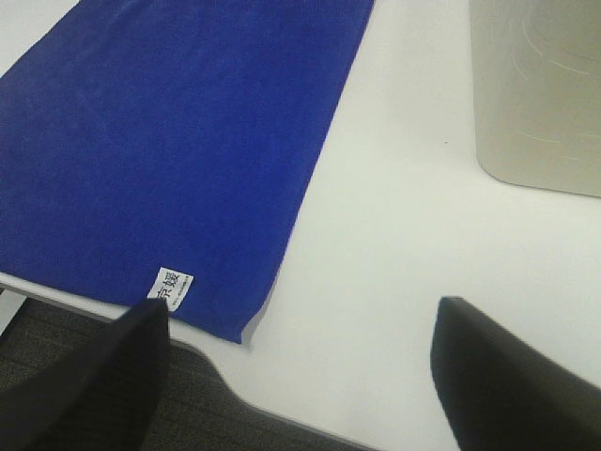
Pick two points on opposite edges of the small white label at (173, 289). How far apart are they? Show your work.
Actual size ≈ 2.5 cm
Opposite edges: (155, 280), (184, 295)
Apparent size = √((184 − 155)² + (295 − 280)²) = 33 px
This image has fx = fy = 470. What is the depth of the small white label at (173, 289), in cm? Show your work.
Depth = focal length × actual size / apparent size = 470 × 2.5 / 33 = 35.6 cm
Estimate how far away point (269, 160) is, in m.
0.42
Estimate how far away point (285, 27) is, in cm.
52.1
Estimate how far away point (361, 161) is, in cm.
42.2
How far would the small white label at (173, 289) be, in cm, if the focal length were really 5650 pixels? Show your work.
Depth = focal length × actual size / apparent size = 5650 × 2.5 / 33 = 428.0 cm
